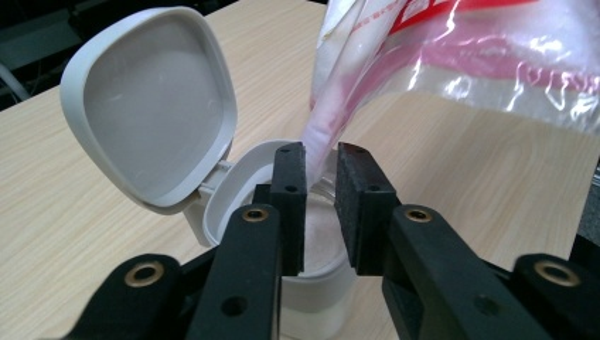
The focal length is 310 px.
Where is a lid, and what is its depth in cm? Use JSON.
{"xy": [152, 106], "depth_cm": 12.7}
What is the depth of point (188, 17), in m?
0.129
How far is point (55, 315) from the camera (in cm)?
22.0
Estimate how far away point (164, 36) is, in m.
0.124
